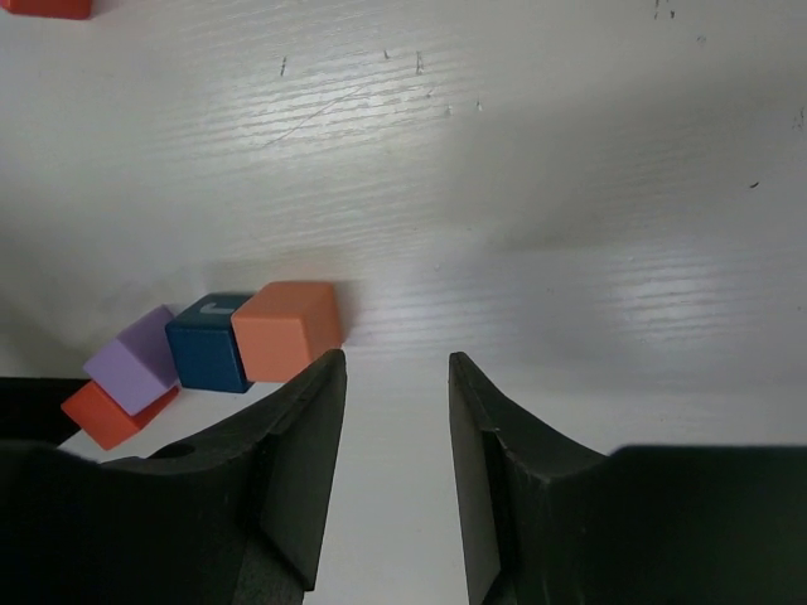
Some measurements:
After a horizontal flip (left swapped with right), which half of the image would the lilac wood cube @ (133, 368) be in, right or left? right
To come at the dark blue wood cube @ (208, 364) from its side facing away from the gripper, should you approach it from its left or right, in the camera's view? left
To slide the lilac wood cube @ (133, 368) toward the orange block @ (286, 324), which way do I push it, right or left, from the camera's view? right
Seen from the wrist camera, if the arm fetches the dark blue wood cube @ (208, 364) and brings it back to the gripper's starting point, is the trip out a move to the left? yes
